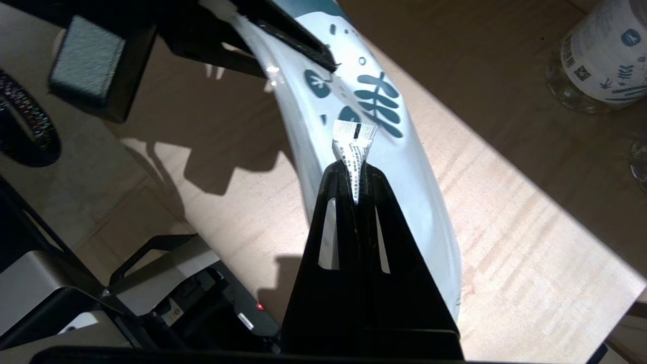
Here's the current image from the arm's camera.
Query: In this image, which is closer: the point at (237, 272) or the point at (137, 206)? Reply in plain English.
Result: In the comparison between the point at (237, 272) and the point at (137, 206), the closer to the camera is the point at (237, 272).
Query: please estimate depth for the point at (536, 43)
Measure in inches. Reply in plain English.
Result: In this image, the depth of the point at (536, 43) is roughly 10.7 inches.
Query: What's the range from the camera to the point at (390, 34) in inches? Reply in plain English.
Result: From where the picture was taken, the point at (390, 34) is about 10.9 inches away.
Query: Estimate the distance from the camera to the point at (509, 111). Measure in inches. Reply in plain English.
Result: From the viewpoint of this photo, the point at (509, 111) is 10.2 inches away.
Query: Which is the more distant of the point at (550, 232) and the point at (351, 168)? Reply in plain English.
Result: Of the point at (550, 232) and the point at (351, 168), the camera is farther from the point at (550, 232).
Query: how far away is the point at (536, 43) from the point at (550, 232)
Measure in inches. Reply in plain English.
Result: Going straight from the point at (550, 232) to the point at (536, 43) covers 6.2 inches.
